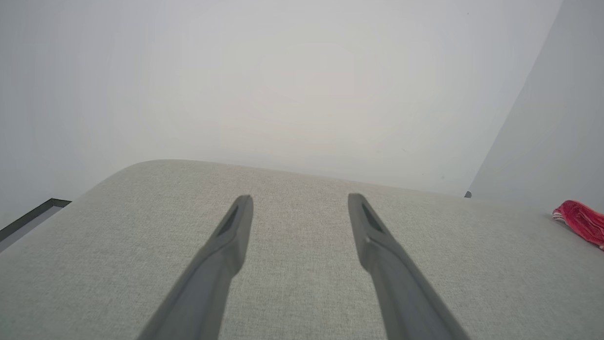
How far away does the spot at (436, 7) sit from the point where this was shot, in centimeters? Round it. Leave out the unit. -> 51
Estimate depth: the spot at (397, 283). In centimeters, please. Round it. Leave out the unit. -> 7
What's farther from the viewpoint: the spot at (354, 48) or the spot at (446, 272)? -> spot at (354, 48)
depth check: the spot at (391, 27) vs the spot at (464, 239), which is farther -> spot at (391, 27)
Where along the depth axis is the spot at (300, 212), counting from the camera, in centimeters? Round it. Leave out the unit. -> 35
I'd like to know the distance between the spot at (397, 283) and the spot at (436, 7). In centimeters, please. Round it. Leave out the unit. -> 66
